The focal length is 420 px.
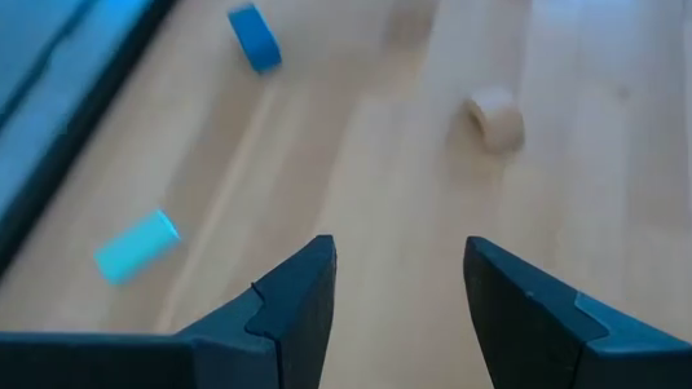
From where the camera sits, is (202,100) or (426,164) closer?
(426,164)

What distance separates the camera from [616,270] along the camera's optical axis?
30.4 centimetres

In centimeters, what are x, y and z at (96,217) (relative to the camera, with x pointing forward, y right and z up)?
(37.6, -22.0, -2.0)

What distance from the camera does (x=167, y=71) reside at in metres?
0.44

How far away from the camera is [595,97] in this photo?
371 mm

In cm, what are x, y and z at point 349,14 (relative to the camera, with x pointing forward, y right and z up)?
(45.2, 0.5, 19.6)

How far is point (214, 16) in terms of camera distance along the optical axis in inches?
18.66

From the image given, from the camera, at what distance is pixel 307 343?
78 millimetres

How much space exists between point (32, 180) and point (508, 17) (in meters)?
0.49

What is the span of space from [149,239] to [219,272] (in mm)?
64

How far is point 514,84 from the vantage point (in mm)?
387

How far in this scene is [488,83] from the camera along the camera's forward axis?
0.39 meters

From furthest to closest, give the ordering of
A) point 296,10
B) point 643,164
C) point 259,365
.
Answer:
point 296,10 → point 643,164 → point 259,365

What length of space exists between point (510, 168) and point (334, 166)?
0.496 ft

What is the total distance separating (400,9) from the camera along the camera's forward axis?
1.464ft

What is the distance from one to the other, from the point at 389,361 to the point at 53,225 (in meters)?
0.31

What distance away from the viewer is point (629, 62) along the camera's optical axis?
38.3 cm

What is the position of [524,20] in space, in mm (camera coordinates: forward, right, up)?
(421, 185, 181)

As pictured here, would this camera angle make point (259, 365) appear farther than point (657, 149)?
No

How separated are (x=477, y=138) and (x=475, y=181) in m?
0.04

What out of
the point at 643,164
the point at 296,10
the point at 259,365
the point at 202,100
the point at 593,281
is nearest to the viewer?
the point at 259,365

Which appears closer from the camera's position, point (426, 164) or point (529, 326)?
point (529, 326)

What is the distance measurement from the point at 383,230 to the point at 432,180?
6.1 cm
